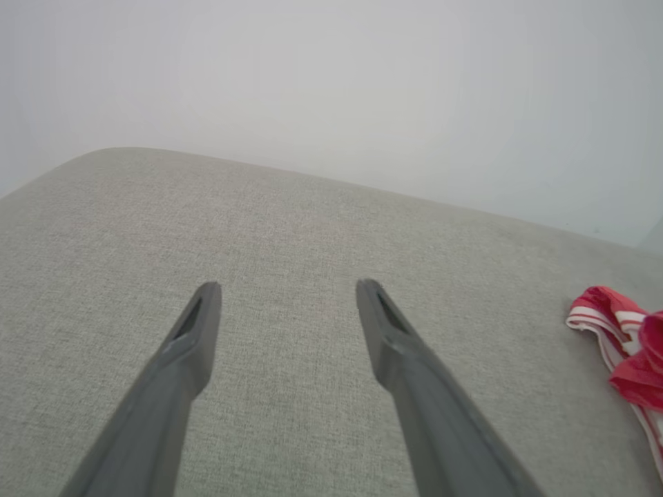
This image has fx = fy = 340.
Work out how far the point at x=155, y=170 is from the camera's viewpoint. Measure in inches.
15.7 inches
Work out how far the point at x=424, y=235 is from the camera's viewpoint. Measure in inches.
14.6 inches
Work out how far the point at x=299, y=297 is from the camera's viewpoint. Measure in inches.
10.1 inches
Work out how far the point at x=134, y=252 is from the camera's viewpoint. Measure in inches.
10.2 inches
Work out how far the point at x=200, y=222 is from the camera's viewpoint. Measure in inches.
12.2 inches
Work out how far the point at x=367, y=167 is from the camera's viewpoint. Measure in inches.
25.7 inches
